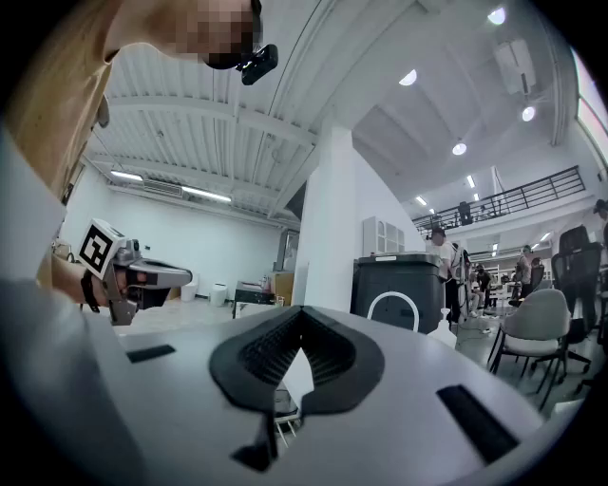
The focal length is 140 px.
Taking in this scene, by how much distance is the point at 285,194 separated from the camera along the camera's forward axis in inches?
109.29

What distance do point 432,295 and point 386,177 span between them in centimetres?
563.0

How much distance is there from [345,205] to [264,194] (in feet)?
7.957

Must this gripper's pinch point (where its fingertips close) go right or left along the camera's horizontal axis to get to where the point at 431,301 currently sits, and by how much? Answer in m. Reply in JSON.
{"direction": "right", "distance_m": 0.672}

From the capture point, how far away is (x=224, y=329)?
66mm

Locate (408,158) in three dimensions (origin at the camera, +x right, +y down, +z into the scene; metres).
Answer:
(3.679, -2.799, 4.011)

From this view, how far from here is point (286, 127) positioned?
1.475 meters

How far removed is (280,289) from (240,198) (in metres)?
2.851

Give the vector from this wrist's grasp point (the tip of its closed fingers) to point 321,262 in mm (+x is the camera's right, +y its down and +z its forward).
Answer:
(120, 102, 813)

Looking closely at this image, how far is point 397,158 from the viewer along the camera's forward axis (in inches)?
163.23

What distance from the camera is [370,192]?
2.583 m

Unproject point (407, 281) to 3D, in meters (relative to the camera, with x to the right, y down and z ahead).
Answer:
(0.571, 0.239, 0.683)

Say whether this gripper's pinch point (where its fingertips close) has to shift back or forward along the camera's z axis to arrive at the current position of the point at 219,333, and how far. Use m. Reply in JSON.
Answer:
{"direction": "back", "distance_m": 0.045}

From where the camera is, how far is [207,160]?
7.331 feet

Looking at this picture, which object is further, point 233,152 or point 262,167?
point 262,167

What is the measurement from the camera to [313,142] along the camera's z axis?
1574 mm

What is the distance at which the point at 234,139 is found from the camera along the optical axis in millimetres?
1551

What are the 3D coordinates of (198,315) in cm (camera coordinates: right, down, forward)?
(-218.7, 159.3, 236.2)

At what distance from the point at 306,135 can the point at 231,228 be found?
3.429 m

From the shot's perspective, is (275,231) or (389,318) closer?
(389,318)

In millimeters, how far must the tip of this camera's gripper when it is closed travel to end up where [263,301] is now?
1858

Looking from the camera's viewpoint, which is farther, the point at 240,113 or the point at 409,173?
the point at 409,173

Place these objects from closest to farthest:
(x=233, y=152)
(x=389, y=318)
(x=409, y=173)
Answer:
1. (x=389, y=318)
2. (x=233, y=152)
3. (x=409, y=173)

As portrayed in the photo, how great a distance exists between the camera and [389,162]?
14.342 ft

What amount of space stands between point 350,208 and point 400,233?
79.72 inches

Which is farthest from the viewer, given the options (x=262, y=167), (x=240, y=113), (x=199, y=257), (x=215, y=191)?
(x=199, y=257)

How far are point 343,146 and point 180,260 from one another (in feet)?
15.297
